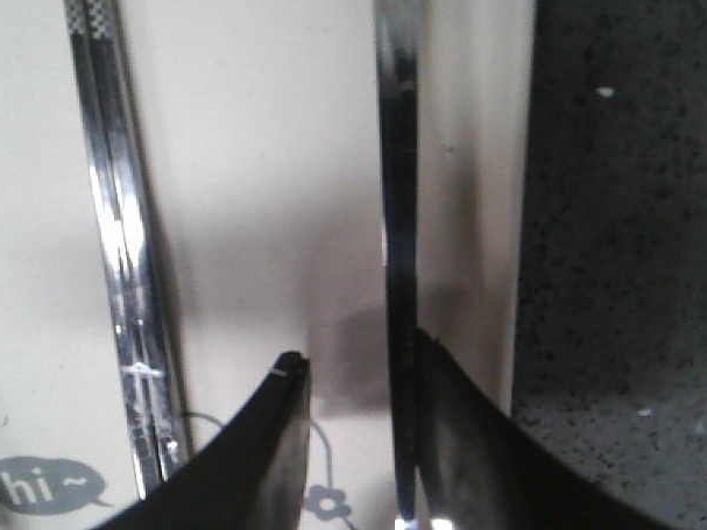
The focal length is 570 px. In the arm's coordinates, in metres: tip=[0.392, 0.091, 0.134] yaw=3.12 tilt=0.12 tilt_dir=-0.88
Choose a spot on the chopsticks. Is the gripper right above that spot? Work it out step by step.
Chopsticks: pixel (119, 240)
Spot straight below the gripper: (372, 360)
Error right in the image ≈ -0.054 m
Error up in the image ≈ 0.030 m
Image right, in the arm's axes = (cos(yaw), sin(yaw)) = (cos(3.12), sin(3.12)) = (-1.000, 0.022)
Image up, in the arm's axes = (-sin(yaw), cos(yaw)) = (-0.022, -1.000)
Move = error right · image right + error up · image up = -0.054 · (-1.000, 0.022) + 0.030 · (-0.022, -1.000) = (0.053, -0.031) m
Target = tip + move = (0.392, 0.091) + (0.053, -0.031) = (0.445, 0.060) m
Distance to move = √(0.053² + (-0.031)²) = 0.061 m
Lined up (within 0.02 m)? 0.061 ≥ 0.02, so no
